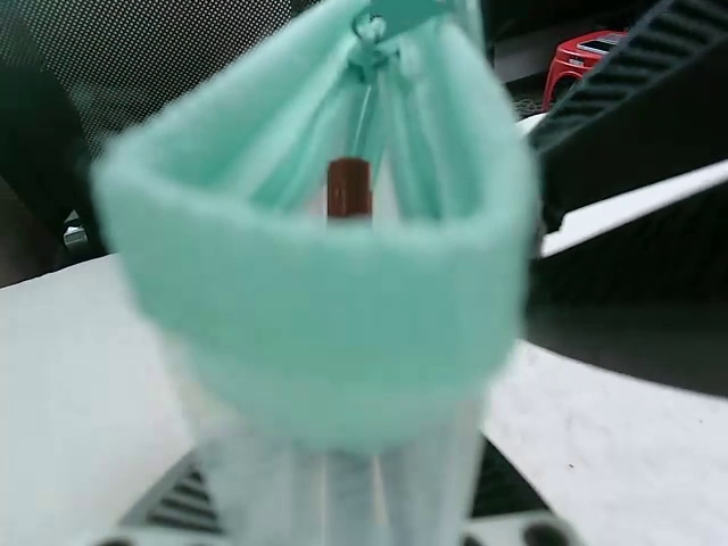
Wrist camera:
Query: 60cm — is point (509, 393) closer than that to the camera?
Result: yes
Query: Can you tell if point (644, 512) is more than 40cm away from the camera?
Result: no
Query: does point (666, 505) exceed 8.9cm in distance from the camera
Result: yes
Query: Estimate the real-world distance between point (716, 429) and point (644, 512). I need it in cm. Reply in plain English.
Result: My estimate is 6.0cm.
